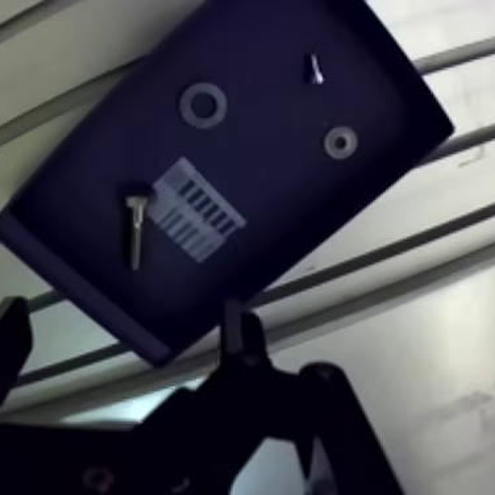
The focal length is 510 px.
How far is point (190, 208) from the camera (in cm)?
26.6
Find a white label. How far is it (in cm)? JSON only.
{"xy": [191, 212], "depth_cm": 26.8}
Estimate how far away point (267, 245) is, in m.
0.278
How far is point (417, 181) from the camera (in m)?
0.270
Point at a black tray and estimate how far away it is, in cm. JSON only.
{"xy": [258, 195], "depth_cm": 26.5}
